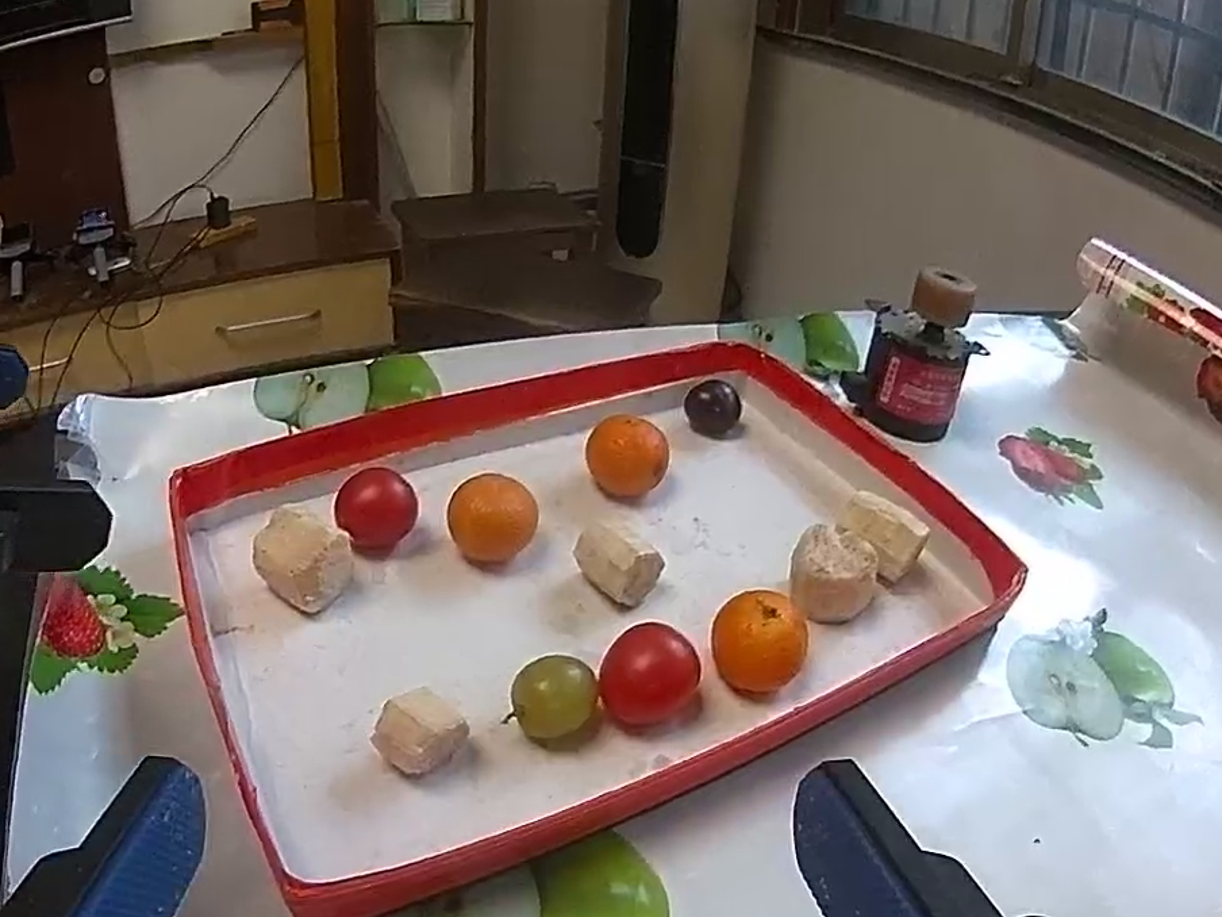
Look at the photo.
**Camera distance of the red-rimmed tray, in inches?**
about 9.2 inches

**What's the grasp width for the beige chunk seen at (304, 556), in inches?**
about 1.5 inches

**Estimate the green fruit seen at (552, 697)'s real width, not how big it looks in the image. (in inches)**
about 1.0 inches

